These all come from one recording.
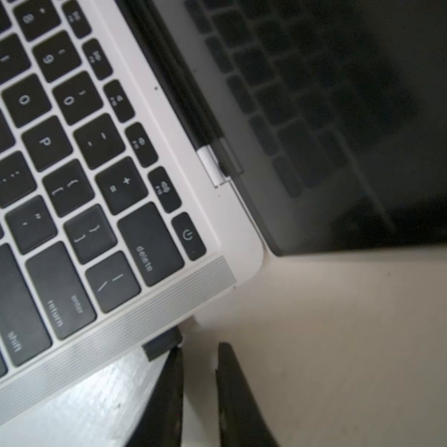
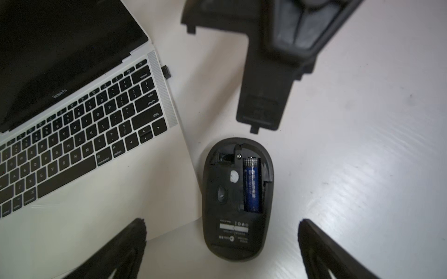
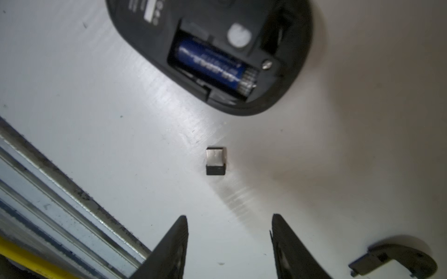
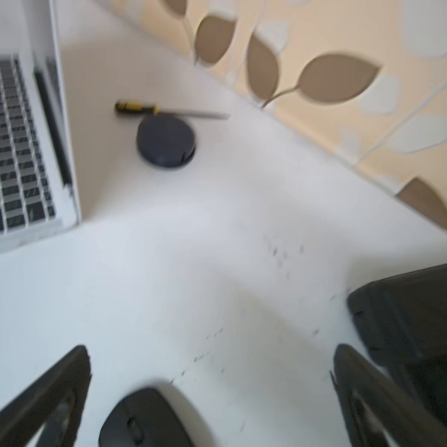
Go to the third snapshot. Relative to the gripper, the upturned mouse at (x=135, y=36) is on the left.
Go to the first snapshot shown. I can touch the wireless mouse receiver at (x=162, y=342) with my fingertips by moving 0.01 metres left, 0.01 metres up and 0.00 metres forward.
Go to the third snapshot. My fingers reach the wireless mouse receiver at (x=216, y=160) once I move 0.01 metres left, 0.02 metres up and 0.03 metres forward.
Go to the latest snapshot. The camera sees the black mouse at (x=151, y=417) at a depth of 0.21 metres.
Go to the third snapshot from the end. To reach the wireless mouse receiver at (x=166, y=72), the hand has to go left.
